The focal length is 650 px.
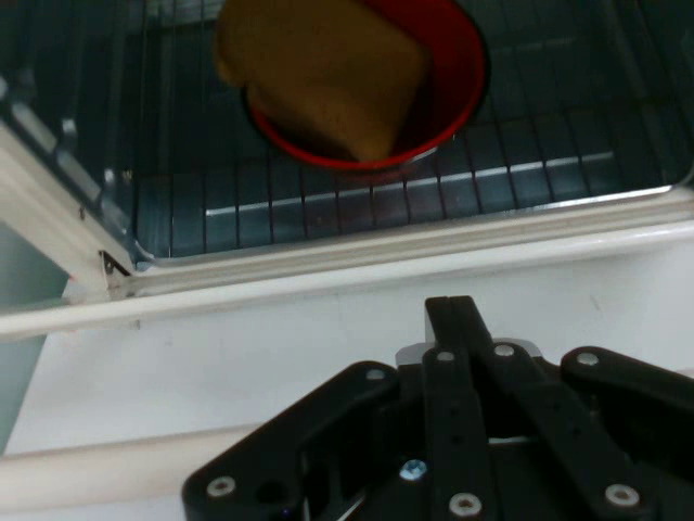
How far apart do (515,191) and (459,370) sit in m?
0.349

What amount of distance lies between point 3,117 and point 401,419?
0.273 metres

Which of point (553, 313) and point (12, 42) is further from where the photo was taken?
point (553, 313)

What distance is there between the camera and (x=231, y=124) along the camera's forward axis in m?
0.520

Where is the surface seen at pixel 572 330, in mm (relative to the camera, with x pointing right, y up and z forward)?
(146, -46, 431)

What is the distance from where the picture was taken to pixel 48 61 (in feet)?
1.214

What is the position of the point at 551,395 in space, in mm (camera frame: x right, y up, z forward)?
(37, -25, 121)

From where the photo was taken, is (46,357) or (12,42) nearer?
(12,42)

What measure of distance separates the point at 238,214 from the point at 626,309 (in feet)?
0.904

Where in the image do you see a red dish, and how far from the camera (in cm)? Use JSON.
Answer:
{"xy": [451, 80], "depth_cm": 43.9}

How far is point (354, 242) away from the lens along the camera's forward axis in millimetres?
422

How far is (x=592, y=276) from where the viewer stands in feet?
1.477

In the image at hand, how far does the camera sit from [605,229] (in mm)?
423

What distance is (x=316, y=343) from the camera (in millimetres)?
451

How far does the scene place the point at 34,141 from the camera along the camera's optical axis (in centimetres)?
34.2

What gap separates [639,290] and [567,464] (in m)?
0.373

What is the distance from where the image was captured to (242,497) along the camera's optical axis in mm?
104
